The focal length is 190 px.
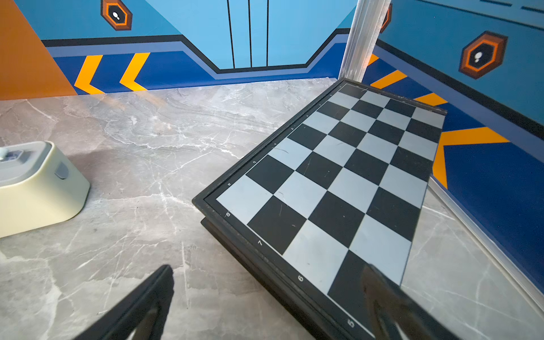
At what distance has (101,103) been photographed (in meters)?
0.34

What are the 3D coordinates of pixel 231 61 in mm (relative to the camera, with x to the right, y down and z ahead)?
(-73, -209, 408)

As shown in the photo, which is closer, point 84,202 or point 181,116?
point 84,202

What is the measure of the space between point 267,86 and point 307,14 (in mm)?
149

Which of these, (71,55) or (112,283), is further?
(71,55)

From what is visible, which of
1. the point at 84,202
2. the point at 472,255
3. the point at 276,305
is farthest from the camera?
the point at 84,202

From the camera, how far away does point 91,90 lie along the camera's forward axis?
395 millimetres

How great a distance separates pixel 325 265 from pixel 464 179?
264 mm

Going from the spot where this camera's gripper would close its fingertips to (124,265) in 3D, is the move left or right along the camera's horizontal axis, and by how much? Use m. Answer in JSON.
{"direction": "left", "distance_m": 0.125}

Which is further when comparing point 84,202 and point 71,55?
point 71,55

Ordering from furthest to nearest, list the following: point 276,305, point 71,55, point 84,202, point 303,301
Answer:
point 71,55, point 84,202, point 276,305, point 303,301

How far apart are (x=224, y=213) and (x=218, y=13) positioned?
35.7 cm

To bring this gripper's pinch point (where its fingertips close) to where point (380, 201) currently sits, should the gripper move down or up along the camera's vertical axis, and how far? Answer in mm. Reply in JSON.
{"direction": "up", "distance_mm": 21}

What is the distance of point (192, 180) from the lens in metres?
0.23

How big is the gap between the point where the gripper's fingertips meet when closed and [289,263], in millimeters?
46

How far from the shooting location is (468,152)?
0.827 feet

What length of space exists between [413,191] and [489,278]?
89 millimetres

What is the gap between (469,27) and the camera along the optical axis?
0.23 meters

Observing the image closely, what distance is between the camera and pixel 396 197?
17.6 cm

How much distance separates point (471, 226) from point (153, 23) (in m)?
0.57

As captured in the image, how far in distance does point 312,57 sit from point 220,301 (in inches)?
17.99

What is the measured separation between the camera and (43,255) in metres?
0.17

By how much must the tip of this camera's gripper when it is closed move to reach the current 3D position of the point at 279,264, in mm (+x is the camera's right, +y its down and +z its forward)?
(9, 15, 41)

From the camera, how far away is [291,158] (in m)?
0.21

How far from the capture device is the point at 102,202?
0.691ft

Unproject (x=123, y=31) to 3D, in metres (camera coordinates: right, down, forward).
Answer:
(-0.255, -0.225, 0.341)

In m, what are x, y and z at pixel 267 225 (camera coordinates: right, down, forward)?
(0.001, 0.045, 0.155)
